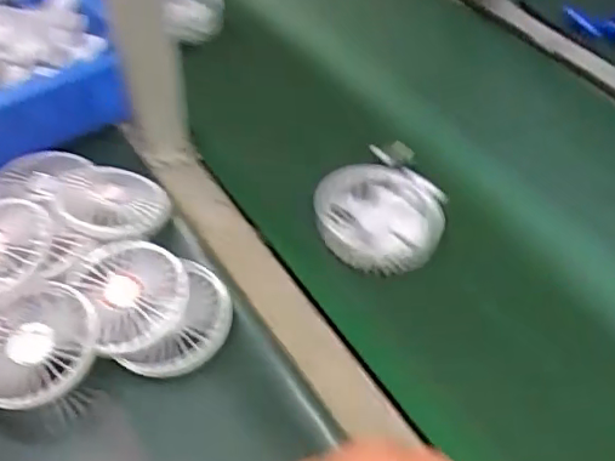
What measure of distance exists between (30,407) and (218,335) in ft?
0.428

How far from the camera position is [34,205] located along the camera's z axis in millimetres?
526

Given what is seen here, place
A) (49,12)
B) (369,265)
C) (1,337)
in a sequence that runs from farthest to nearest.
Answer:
(49,12)
(369,265)
(1,337)

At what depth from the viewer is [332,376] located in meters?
0.474

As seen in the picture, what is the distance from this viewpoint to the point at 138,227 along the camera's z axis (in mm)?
528

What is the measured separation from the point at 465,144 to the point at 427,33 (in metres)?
0.425

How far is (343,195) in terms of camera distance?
56.6cm

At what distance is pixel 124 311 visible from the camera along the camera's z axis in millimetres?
470

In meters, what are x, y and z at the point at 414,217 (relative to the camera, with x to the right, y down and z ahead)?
(0.086, -0.010, 0.546)

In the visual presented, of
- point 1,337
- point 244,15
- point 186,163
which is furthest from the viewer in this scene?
point 244,15

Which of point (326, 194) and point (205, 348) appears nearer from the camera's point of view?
point (205, 348)

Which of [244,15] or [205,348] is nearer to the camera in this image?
[205,348]

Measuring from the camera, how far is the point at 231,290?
1.644ft

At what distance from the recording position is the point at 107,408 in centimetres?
45.2

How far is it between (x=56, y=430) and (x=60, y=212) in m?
0.168

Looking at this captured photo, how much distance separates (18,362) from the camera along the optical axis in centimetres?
44.4

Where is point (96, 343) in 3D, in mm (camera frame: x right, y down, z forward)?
(-145, 78, 456)

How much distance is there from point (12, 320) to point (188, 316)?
12.3cm

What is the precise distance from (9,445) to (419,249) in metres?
0.321

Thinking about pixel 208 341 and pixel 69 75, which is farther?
pixel 69 75

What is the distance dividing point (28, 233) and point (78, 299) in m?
0.071

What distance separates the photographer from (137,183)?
0.577 metres

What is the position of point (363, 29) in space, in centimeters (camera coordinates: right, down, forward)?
(10.4, -37.4, 126.0)
